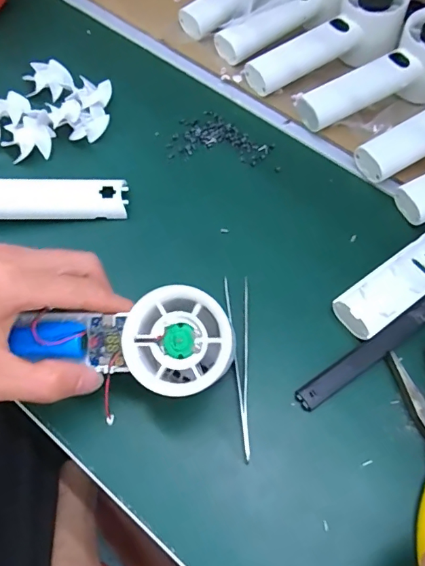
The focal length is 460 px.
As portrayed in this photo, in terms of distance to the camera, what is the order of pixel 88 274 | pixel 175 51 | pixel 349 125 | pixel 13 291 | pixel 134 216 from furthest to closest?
pixel 175 51, pixel 349 125, pixel 134 216, pixel 88 274, pixel 13 291

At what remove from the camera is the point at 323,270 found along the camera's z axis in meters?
0.33

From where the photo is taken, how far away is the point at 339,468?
271 millimetres

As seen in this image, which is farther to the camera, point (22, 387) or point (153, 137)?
point (153, 137)

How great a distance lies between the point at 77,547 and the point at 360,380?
0.36 m

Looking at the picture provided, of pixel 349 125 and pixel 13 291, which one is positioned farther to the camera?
pixel 349 125

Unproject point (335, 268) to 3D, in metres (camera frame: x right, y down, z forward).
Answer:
(0.088, -0.011, 0.328)

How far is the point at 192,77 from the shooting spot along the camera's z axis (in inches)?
16.80

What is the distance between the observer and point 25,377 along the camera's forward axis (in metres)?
0.24

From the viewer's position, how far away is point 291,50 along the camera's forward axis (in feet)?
1.34

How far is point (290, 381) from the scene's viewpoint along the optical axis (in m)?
0.29

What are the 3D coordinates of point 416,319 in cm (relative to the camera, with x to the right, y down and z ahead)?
(13.8, 2.5, 30.8)

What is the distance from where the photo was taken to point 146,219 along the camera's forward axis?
35.6 cm

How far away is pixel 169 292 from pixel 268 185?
168 mm

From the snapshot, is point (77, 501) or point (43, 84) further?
point (77, 501)

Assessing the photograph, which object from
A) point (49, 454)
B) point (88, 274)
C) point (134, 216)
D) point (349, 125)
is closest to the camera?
point (88, 274)

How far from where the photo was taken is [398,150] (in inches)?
14.15

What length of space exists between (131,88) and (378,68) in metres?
0.22

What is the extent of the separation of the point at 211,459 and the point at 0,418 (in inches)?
12.70

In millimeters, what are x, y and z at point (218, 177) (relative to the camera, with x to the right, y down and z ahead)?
(5, -85, 374)

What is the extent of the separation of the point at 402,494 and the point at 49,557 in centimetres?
36.4

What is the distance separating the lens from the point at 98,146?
0.39 m

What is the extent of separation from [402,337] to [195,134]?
0.23 meters
